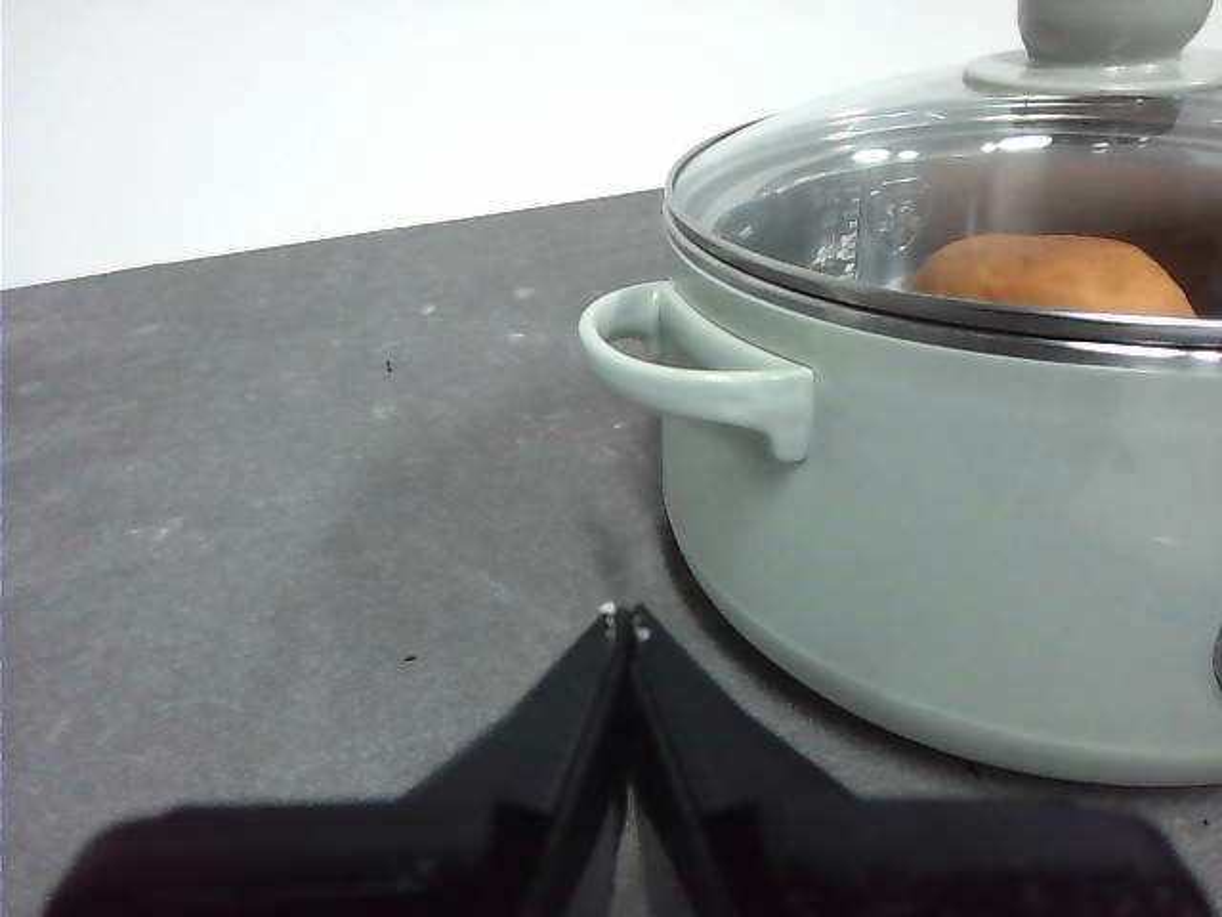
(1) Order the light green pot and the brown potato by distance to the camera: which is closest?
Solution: the light green pot
